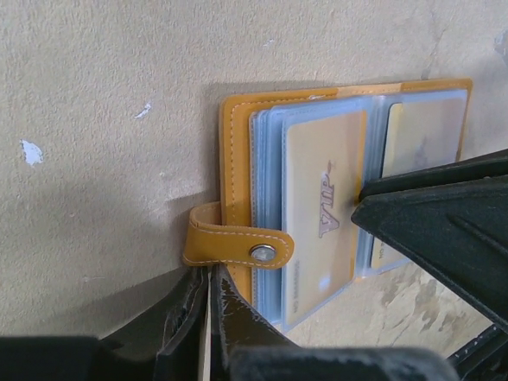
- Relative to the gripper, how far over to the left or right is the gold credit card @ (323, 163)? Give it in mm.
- Right 46 mm.
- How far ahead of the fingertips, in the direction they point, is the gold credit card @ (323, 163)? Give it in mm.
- 32 mm.
